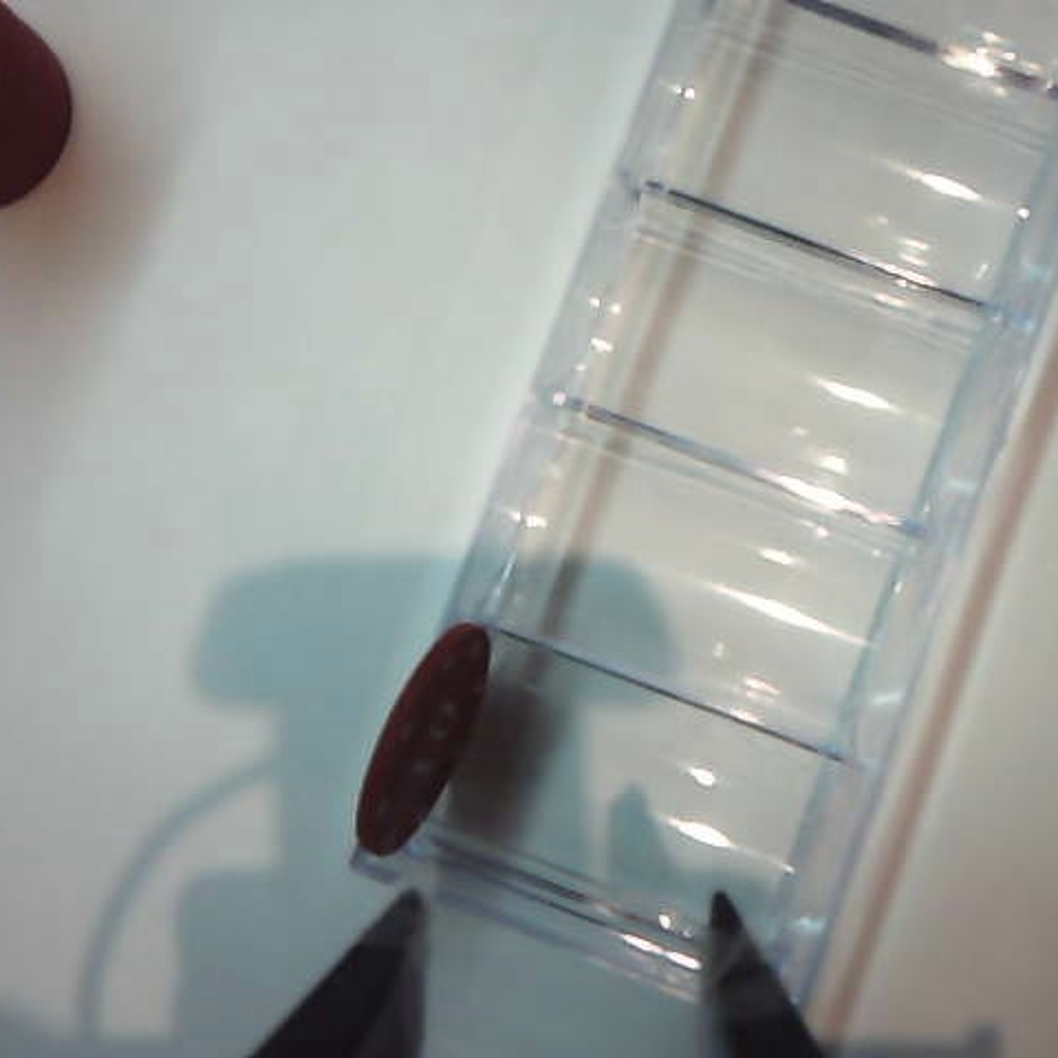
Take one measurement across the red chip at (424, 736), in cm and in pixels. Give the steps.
Physical span: about 3.7 cm
Opposite edges: (368, 850), (479, 627)
Span in pixels = sqrt((479 - 368)^2 + (850 - 627)^2) = 249 px
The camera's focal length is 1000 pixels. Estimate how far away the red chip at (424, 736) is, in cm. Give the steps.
Distance from the camera = focal length * physical span / span in pixels = 1000 * 3.7 / 249 = 14.9 cm
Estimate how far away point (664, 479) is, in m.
0.18
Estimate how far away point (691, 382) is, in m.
0.19
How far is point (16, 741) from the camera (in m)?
0.18
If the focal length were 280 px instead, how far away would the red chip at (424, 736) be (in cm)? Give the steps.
Distance from the camera = focal length * physical span / span in pixels = 280 * 3.7 / 249 = 4.2 cm
